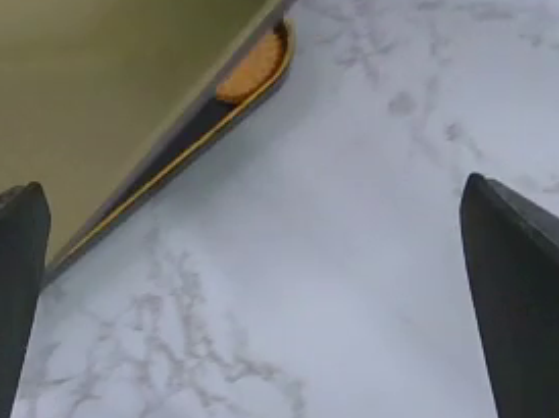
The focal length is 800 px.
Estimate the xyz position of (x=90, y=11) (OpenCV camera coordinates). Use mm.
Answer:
(-51, -53, 209)

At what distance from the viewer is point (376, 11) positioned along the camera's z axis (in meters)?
0.425

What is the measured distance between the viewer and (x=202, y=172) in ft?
1.405

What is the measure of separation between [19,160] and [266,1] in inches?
3.42

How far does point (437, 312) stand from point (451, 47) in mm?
135

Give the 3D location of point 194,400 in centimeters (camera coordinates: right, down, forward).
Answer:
(-4.0, 8.9, 38.9)

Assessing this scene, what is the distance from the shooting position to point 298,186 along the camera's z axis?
40.7 centimetres

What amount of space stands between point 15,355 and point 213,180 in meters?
0.293

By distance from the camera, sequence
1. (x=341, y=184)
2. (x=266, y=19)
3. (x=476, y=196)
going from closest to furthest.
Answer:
(x=476, y=196) → (x=266, y=19) → (x=341, y=184)

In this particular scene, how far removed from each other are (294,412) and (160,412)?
67mm

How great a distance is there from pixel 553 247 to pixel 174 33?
11.9 centimetres

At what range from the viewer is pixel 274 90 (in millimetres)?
422

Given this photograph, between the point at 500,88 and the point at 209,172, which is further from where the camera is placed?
the point at 209,172

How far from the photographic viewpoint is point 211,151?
0.430m

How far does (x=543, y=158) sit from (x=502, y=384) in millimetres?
261

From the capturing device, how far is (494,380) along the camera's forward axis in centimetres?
13.6

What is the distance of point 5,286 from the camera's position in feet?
0.417

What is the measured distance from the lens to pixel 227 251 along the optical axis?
40.8cm

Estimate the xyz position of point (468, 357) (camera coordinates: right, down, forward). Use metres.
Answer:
(0.081, 0.063, 0.356)

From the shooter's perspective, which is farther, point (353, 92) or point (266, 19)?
point (353, 92)

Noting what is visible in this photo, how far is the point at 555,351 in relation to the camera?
107 mm

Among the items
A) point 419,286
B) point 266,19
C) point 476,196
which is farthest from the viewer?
point 419,286
